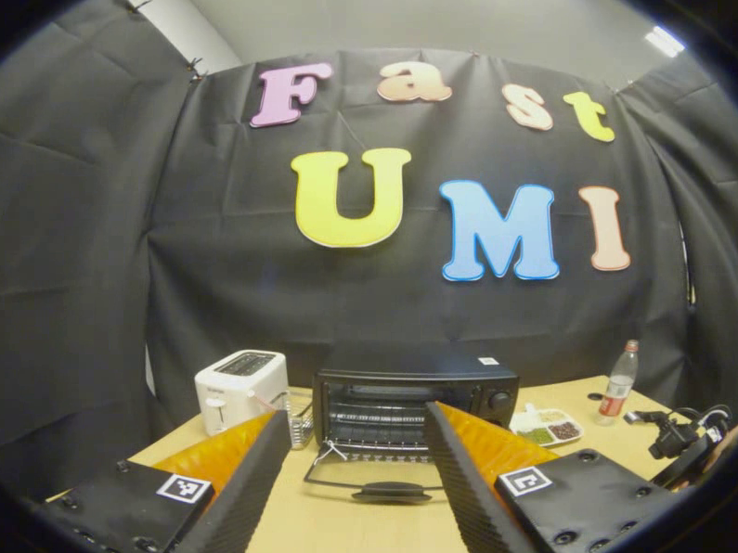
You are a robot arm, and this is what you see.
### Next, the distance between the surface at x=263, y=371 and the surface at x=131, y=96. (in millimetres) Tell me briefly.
Just about 1179mm.

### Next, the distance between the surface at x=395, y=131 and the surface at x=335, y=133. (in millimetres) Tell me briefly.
Just about 197mm.

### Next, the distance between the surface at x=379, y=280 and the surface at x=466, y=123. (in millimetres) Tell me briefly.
Just about 657mm.

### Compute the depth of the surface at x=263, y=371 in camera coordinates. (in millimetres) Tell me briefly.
The depth is 533mm.

